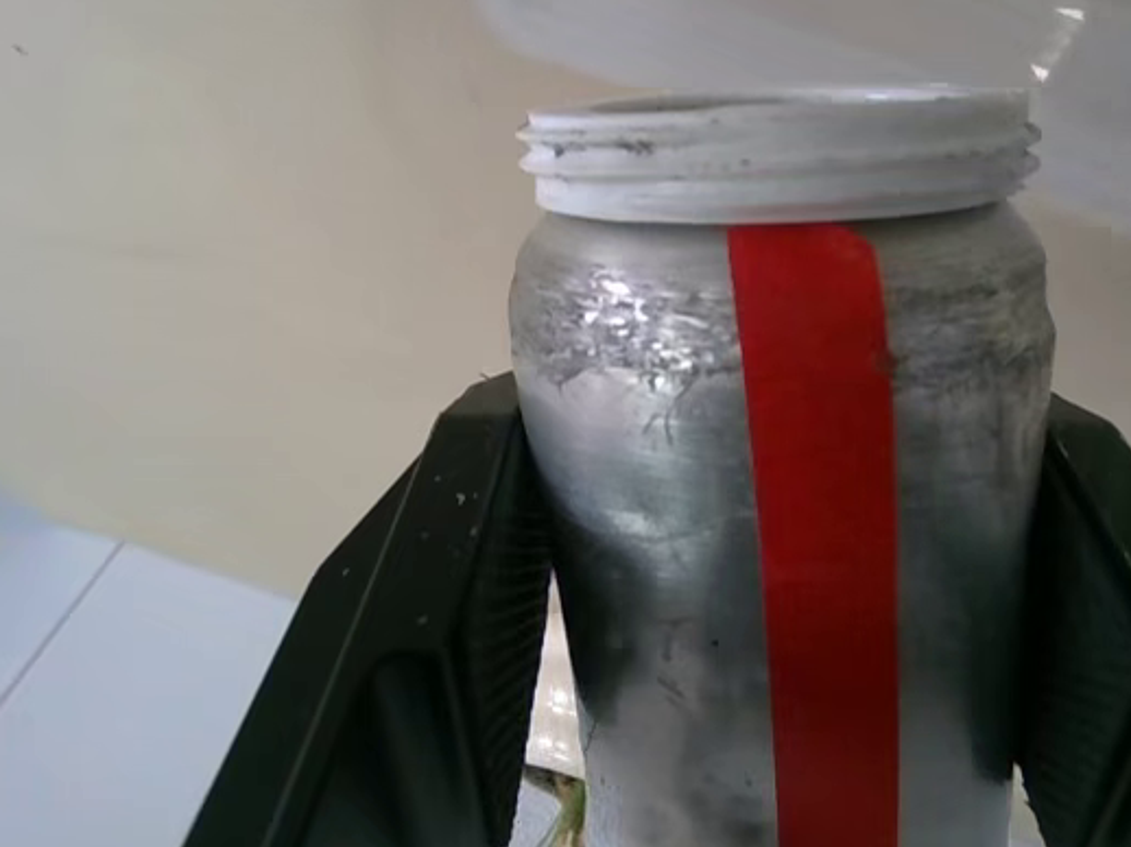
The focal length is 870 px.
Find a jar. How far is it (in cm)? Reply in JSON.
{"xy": [780, 531], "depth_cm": 6.2}
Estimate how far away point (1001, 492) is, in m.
0.066
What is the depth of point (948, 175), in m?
0.062
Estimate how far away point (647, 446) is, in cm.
6.4
